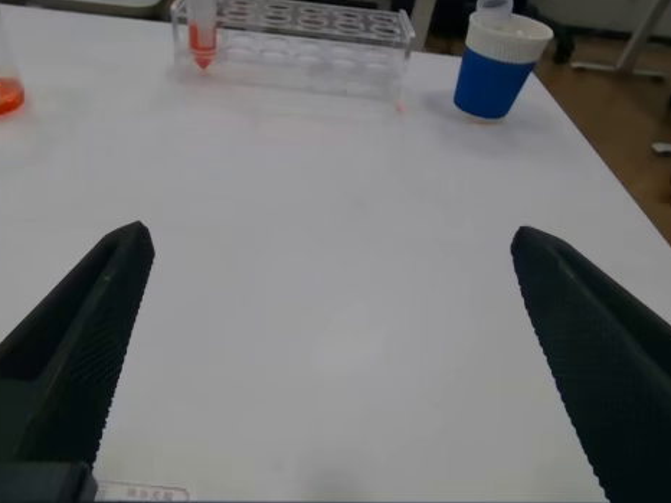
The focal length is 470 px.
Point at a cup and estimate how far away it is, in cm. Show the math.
Position in the image: (507, 46)
Opposite edges: (463, 59), (530, 73)
Span in the image = √((530 - 463)² + (73 - 59)²) = 68 px
Physical span ≈ 6.7 cm
Depth = focal length · physical span / span in the image = 470 · 6.7 / 68 = 46.3 cm
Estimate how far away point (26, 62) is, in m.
0.504
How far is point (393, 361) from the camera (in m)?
0.271
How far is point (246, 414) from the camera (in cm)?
23.9
